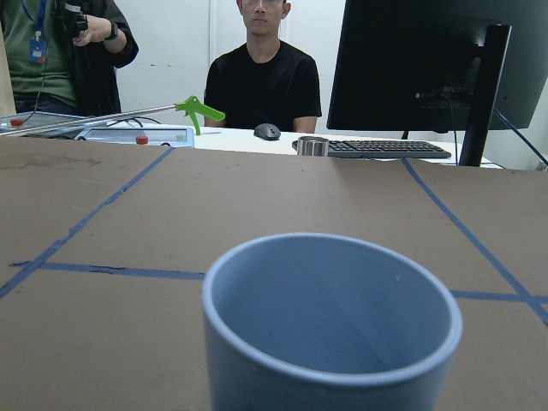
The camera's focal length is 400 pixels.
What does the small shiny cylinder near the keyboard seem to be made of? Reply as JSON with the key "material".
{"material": "metal"}
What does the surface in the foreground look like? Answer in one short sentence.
It is a flat brown surface marked with strips of blue tape.
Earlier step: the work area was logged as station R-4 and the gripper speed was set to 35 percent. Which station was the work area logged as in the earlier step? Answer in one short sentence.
The work area was logged as station R-4.
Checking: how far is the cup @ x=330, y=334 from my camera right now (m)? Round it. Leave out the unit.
0.17
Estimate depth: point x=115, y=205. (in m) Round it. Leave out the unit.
0.45
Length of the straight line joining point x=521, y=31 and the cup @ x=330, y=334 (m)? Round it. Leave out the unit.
0.88
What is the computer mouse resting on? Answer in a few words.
On the white desk
